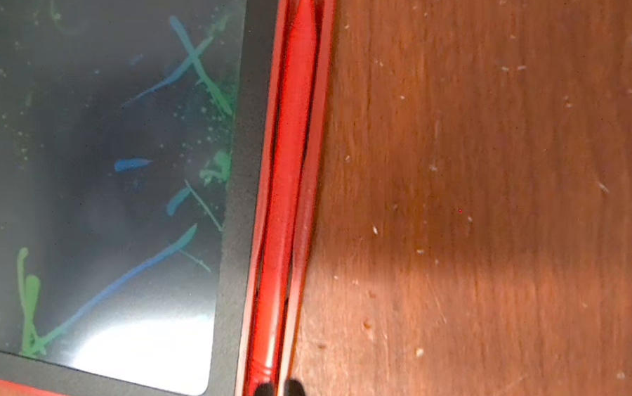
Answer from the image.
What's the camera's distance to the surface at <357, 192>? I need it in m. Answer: around 0.136 meters
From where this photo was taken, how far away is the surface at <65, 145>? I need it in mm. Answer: around 137 millimeters
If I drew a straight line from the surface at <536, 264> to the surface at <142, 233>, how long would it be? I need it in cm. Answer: around 11.3 centimeters
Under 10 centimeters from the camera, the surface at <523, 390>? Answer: nope
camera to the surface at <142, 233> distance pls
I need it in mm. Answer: around 141 millimeters
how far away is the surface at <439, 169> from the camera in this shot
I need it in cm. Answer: around 13.4 centimeters
